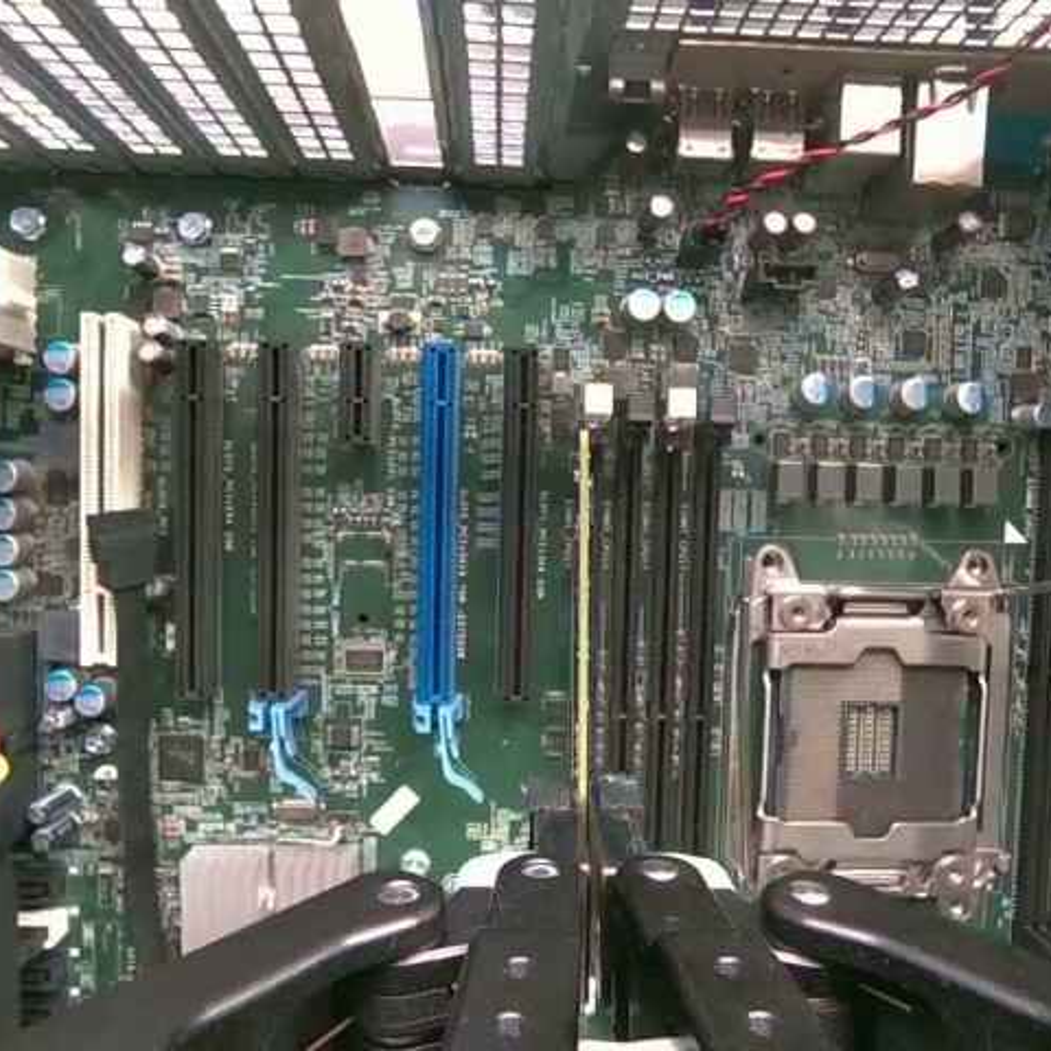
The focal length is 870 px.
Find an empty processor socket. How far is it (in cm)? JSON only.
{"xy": [868, 725], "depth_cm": 23.0}
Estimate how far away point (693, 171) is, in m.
0.215
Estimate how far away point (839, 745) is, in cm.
22.9
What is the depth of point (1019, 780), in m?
0.235
